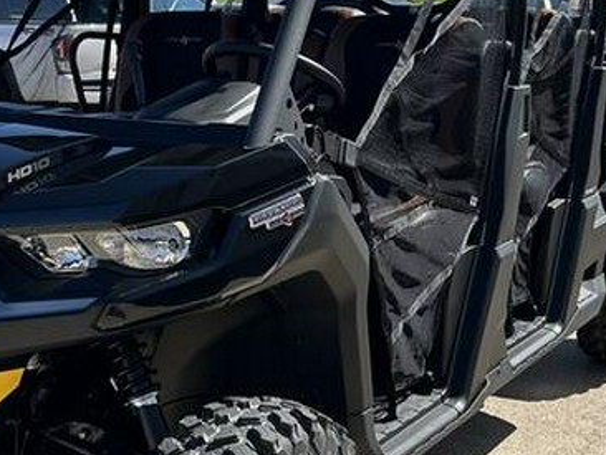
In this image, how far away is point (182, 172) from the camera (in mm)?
2431

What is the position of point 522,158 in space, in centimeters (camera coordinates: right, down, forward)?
(69, -22, 364)

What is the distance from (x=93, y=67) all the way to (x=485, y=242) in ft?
5.01

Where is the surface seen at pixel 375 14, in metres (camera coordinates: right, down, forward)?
(0.23, -0.69, 3.70)

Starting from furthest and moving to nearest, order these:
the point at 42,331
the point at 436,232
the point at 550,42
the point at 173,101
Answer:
the point at 550,42 → the point at 436,232 → the point at 173,101 → the point at 42,331

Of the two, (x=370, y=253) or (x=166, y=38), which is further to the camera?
(x=166, y=38)

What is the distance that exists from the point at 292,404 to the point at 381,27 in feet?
4.68

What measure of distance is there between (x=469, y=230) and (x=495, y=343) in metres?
0.37

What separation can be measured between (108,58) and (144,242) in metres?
1.83

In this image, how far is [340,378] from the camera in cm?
288

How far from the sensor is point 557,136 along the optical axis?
434cm

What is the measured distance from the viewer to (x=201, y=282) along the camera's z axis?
241cm

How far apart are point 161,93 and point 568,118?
157 centimetres

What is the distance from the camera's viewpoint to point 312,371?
2.91 meters

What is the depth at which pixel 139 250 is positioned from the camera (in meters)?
2.39

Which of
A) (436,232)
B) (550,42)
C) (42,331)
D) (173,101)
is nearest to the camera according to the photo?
(42,331)

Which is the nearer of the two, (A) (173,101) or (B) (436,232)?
(A) (173,101)

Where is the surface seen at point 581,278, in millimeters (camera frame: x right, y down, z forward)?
(1082, 200, 4457)

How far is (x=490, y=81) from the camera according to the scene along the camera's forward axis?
11.7 ft

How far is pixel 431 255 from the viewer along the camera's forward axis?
348 centimetres

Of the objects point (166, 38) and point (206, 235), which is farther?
point (166, 38)

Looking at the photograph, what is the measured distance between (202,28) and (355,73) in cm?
71

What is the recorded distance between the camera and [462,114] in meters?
3.51
